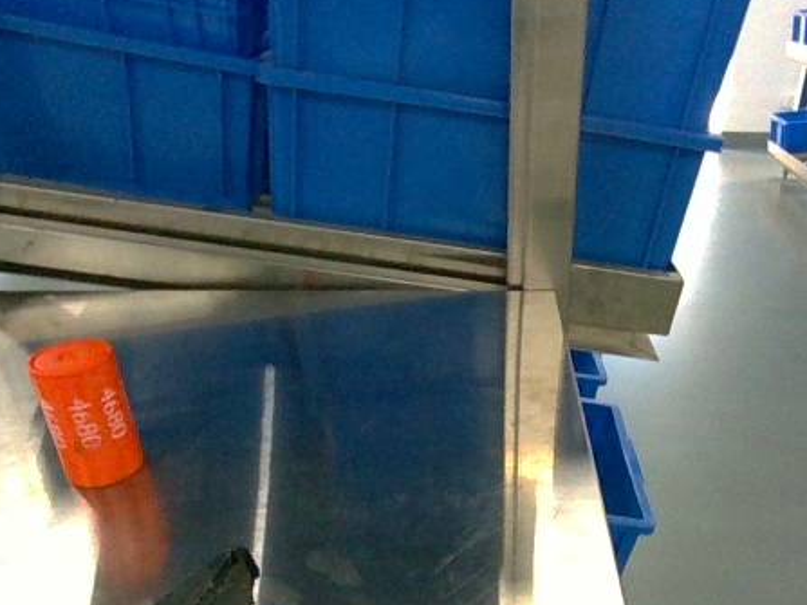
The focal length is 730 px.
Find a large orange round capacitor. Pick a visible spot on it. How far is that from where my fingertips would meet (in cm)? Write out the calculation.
Where the fingertips would meet: at (536, 572), depth ≈ 10.1 cm
Large orange round capacitor: at (74, 374), depth ≈ 42.2 cm
Ahead = object depth - fingertip depth = 42.2 - 10.1 = 32.1 cm
Right of the fingertips ≈ -24.1 cm
Down from the fingertips ≈ -4.2 cm
Straight-line distance = √(ahead² + right² + down²) = √(32.1² + (-24.1)² + (-4.2)²) = 40.4 cm
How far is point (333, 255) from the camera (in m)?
0.79
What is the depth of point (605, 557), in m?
0.41
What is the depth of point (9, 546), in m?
0.41
